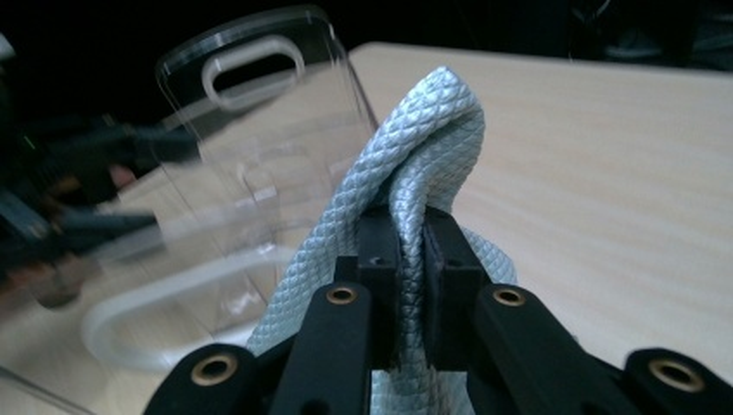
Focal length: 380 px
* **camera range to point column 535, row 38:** 148.1 cm.
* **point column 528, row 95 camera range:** 39.5 cm.
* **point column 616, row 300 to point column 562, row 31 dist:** 155.2 cm.
